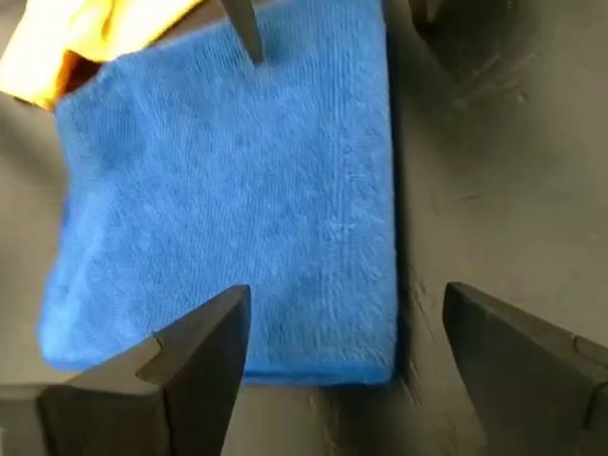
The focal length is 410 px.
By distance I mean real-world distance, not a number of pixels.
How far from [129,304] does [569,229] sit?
147 millimetres

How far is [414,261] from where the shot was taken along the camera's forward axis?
119 mm

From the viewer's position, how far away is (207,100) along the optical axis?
0.556ft

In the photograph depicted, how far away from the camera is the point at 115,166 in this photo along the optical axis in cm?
18.4

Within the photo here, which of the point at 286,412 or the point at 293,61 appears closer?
the point at 286,412

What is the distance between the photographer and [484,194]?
0.117 metres

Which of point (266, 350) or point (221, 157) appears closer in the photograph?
point (266, 350)

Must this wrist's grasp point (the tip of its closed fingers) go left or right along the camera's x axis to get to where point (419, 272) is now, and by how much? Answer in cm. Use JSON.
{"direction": "right", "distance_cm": 2.2}

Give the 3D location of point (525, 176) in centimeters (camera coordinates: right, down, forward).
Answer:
(6.2, -1.4, 11.4)

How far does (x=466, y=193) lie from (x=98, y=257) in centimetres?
14.5

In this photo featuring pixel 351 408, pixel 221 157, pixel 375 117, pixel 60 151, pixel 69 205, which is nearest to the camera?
pixel 351 408

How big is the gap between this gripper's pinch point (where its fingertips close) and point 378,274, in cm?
1.6

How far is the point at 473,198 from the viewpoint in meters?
0.118

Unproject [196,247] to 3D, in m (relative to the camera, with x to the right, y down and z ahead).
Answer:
(-0.039, 0.007, 0.151)

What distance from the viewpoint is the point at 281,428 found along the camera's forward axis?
117mm

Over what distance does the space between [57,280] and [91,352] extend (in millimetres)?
46

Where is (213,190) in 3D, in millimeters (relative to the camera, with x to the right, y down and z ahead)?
(-35, -14, 156)

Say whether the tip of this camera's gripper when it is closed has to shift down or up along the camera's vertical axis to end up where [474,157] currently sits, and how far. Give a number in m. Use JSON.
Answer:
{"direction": "up", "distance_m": 0.040}

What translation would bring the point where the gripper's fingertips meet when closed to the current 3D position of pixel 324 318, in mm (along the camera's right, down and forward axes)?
(-5, 7, 10)

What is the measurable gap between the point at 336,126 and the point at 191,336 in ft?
0.305

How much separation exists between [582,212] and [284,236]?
8.4 cm

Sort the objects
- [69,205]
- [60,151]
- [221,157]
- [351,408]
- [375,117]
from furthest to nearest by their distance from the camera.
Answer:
[60,151], [69,205], [221,157], [375,117], [351,408]

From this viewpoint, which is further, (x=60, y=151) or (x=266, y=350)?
(x=60, y=151)

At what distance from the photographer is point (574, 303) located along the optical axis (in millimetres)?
97

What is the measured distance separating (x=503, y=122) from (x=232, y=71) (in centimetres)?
10.4

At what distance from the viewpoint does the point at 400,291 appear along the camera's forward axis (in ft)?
0.386

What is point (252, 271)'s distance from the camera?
13.6cm
